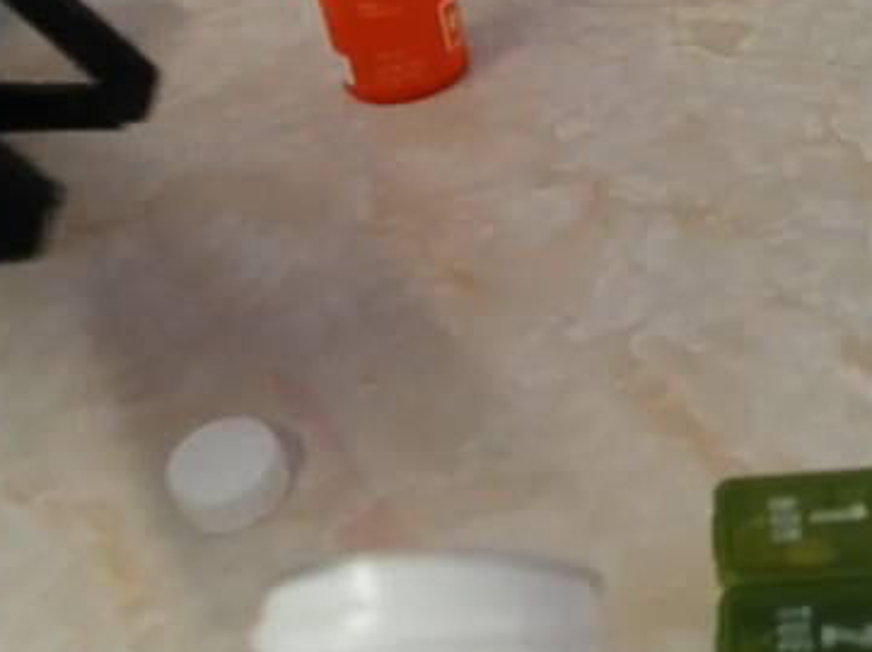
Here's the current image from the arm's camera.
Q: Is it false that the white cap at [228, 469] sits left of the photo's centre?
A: no
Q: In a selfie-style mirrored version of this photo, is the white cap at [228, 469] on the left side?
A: no
